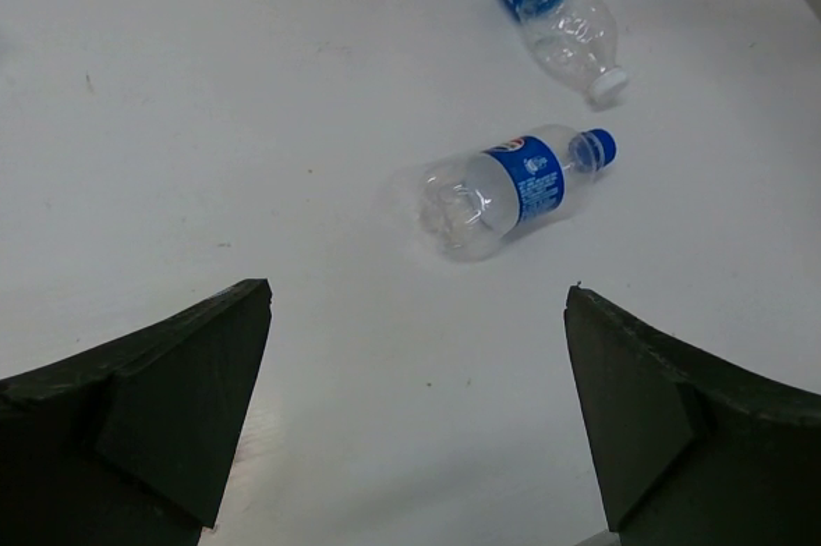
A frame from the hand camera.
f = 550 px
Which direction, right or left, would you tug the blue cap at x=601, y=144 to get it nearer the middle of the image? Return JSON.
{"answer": "left"}
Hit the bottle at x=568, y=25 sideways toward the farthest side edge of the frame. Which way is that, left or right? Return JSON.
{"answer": "left"}
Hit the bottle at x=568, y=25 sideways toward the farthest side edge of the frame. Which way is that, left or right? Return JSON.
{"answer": "left"}
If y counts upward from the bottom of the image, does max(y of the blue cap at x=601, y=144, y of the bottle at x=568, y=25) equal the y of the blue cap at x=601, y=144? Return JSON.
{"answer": "no"}
